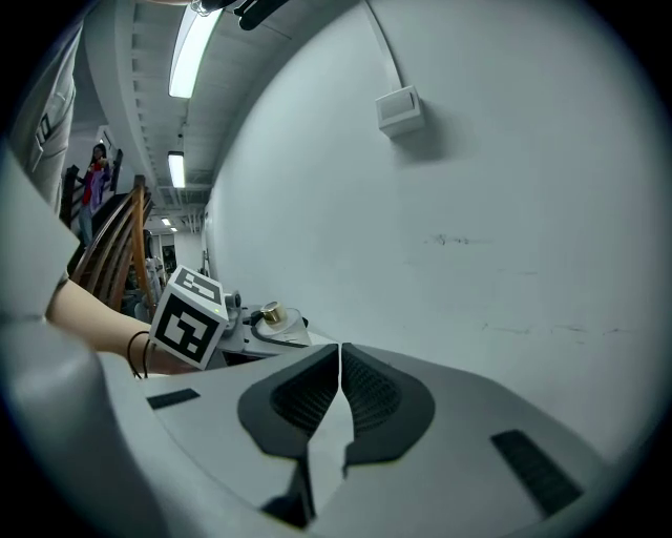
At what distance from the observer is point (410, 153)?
25.8 cm

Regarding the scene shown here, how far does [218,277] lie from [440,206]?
106.16 inches

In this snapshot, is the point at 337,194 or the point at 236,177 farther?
the point at 236,177

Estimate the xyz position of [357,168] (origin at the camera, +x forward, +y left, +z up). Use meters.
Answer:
(0.343, -0.047, 0.234)

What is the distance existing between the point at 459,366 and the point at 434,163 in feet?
1.297

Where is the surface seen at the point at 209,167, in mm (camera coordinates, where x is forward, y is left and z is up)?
(2046, 2232, 1723)

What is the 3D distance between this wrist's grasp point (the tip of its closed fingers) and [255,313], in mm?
155

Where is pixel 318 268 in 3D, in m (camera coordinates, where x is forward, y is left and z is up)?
(0.487, 0.059, -0.006)

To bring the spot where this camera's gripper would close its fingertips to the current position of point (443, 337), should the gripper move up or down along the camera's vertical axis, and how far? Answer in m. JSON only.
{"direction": "down", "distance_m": 0.088}

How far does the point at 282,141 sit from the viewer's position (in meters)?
0.544

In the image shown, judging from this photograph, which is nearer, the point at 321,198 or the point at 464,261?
the point at 464,261

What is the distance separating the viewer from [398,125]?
229 millimetres

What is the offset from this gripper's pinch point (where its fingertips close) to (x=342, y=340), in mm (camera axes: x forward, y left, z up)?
(353, -23, -176)

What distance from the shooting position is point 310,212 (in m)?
0.479

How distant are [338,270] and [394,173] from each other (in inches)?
10.67

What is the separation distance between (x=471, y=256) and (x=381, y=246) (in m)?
0.176

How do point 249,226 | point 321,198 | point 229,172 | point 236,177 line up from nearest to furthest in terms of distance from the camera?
point 321,198 → point 249,226 → point 236,177 → point 229,172

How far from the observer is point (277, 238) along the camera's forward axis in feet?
2.100

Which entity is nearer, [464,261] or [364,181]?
[464,261]

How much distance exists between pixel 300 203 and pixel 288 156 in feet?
0.747

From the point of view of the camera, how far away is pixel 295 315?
0.207 m

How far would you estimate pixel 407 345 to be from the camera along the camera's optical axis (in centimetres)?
31.8

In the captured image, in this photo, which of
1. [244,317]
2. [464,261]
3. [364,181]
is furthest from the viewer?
[364,181]

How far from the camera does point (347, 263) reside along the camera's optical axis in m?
0.408

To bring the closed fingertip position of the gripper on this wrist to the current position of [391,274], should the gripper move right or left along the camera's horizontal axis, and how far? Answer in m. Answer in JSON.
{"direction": "right", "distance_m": 0.121}

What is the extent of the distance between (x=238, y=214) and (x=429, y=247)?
122.5 cm

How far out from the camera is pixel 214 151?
1.680 m
